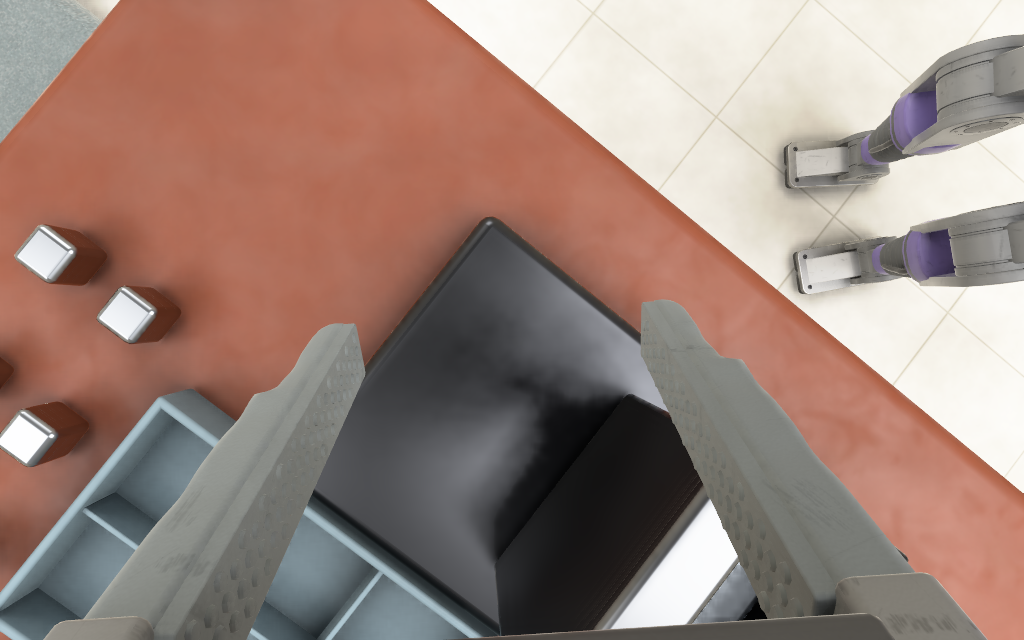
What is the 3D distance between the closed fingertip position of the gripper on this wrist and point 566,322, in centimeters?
14.8

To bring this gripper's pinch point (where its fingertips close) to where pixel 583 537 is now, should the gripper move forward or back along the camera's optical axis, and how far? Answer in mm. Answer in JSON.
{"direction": "forward", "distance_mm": 68}

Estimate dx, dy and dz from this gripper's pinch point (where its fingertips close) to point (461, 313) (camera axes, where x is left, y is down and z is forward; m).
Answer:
(0.024, -0.009, 0.140)

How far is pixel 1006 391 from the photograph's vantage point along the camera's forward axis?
3.774 feet

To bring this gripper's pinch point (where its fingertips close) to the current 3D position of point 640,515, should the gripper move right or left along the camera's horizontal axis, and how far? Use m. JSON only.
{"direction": "right", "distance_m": 0.049}

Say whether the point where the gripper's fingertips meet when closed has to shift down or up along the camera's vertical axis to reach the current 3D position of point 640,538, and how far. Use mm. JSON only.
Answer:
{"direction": "down", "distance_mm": 69}

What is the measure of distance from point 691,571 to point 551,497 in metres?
0.125

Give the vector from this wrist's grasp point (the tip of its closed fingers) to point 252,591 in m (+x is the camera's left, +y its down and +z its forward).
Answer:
(0.039, 0.039, -0.073)

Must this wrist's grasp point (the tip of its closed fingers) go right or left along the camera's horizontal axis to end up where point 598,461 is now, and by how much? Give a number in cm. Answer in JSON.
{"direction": "right", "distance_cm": 4.5}

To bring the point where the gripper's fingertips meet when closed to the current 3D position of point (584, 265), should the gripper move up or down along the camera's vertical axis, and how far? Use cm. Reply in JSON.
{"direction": "up", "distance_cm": 3.7}

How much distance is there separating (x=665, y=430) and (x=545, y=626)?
0.088m

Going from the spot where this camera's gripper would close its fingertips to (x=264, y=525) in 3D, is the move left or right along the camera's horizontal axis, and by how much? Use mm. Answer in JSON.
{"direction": "left", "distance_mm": 40}

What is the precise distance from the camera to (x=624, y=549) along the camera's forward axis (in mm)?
201

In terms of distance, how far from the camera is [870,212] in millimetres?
1126

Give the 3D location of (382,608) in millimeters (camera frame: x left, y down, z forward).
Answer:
(74, 165, 331)

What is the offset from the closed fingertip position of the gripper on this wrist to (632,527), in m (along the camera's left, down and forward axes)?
(-0.046, 0.069, 0.039)

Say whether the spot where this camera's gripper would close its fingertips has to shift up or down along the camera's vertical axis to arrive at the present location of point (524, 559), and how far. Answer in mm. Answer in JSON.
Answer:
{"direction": "down", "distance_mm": 109}

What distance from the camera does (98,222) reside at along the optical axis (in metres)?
0.322

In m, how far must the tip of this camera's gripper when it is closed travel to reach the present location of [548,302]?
0.146
